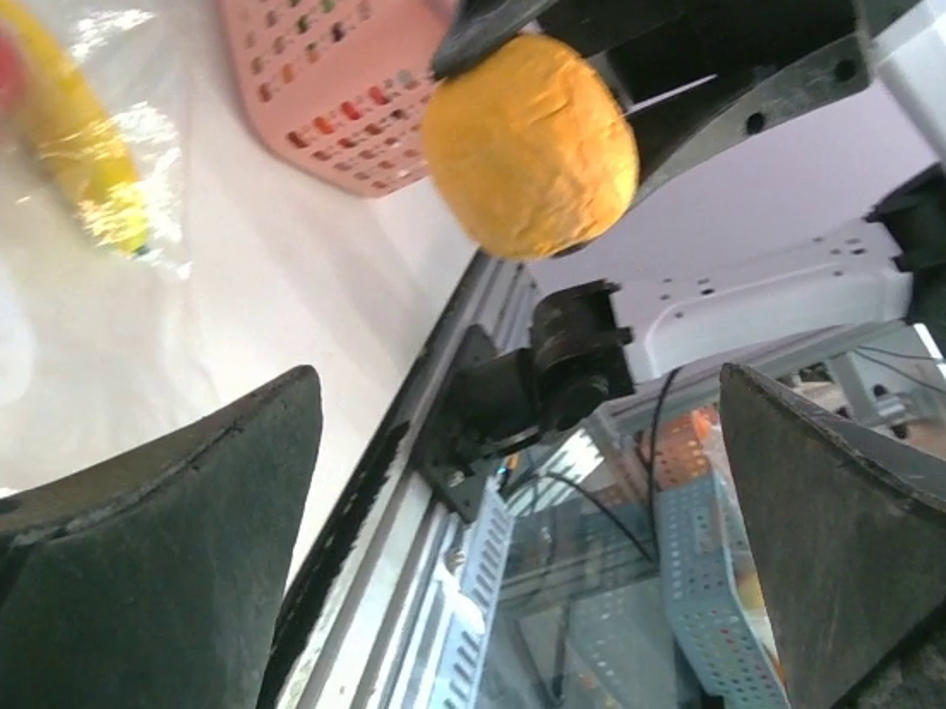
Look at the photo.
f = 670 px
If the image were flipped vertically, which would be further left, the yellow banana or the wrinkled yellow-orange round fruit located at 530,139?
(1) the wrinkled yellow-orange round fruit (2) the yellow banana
(2) the yellow banana
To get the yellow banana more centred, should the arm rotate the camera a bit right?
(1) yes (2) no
(2) no
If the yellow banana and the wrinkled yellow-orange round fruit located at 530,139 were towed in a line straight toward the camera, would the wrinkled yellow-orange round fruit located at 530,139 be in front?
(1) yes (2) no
(1) yes
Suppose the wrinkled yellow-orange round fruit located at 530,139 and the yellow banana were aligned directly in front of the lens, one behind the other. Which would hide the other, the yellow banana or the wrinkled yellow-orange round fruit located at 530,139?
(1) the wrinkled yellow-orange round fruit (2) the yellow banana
(1) the wrinkled yellow-orange round fruit
